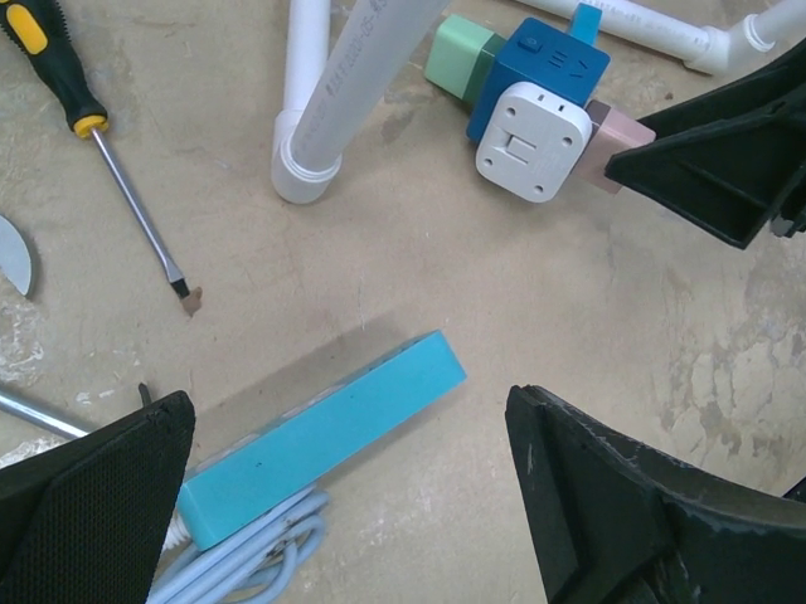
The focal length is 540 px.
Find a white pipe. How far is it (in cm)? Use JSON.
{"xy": [358, 66], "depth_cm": 19.6}
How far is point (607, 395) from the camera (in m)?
0.385
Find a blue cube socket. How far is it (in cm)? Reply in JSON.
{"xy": [544, 57], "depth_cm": 31.6}
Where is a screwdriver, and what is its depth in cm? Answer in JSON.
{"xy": [62, 66], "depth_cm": 27.3}
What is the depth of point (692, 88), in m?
0.471
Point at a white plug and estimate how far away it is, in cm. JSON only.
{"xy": [537, 137], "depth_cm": 31.1}
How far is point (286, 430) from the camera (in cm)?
25.5
